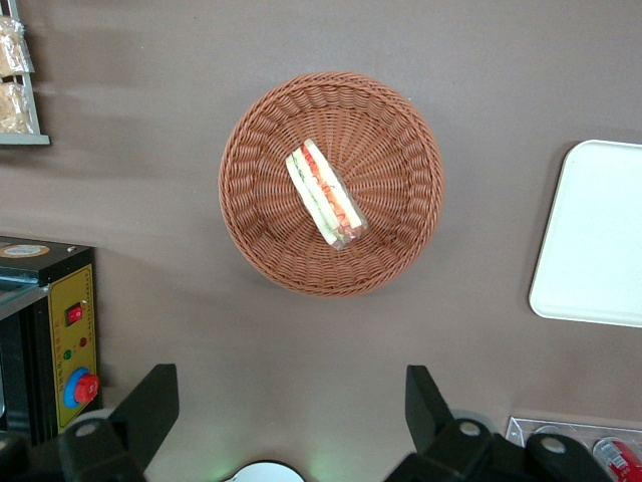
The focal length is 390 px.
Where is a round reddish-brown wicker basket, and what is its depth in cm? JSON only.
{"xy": [261, 231], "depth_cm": 56.3}
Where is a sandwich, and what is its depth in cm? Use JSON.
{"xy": [326, 196], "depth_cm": 46.7}
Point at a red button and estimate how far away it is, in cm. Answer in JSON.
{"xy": [74, 314], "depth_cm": 56.5}
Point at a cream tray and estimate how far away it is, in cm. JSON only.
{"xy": [597, 231], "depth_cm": 56.5}
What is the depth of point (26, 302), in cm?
46.9
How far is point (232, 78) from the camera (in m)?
0.529
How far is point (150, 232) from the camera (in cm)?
59.0
